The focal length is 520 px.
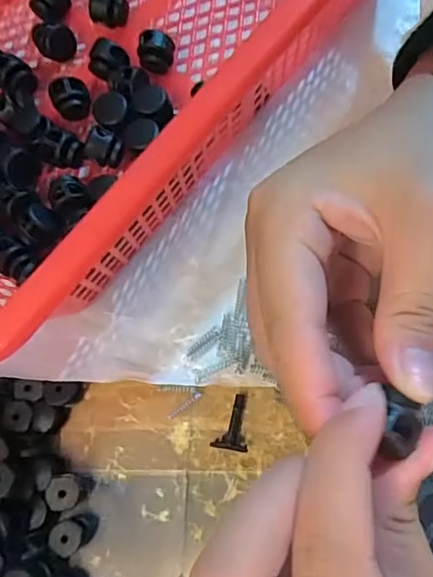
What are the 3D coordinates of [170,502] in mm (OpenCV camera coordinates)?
(-17, 90, 215)

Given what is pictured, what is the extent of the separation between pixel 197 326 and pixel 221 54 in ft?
0.465

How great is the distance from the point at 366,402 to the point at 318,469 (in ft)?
0.071

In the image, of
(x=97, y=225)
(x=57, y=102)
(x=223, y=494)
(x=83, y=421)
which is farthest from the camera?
(x=57, y=102)

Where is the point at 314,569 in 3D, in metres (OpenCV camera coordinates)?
(0.020, 0.059, 0.101)

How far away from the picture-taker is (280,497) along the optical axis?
0.114m

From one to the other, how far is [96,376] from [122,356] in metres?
0.014

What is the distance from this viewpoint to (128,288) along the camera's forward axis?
0.819 feet

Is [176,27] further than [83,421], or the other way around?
[176,27]

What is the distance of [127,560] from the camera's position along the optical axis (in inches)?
8.42

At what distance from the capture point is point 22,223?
9.77 inches

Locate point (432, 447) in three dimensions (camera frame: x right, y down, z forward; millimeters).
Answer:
(57, 43, 126)

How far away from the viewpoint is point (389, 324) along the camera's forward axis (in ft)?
0.450

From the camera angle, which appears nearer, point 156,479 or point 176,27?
point 156,479

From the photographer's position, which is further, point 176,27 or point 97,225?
point 176,27

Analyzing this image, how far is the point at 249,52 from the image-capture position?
18.4 cm

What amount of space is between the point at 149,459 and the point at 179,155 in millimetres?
124

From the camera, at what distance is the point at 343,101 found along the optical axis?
0.254 m

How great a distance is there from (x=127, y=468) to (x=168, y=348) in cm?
5.3

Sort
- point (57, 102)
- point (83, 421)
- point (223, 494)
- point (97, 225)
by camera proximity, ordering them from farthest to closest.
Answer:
1. point (57, 102)
2. point (83, 421)
3. point (223, 494)
4. point (97, 225)

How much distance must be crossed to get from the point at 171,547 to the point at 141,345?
8.5 cm

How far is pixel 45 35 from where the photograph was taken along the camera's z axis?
0.911ft

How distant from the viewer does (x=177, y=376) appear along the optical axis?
0.228m
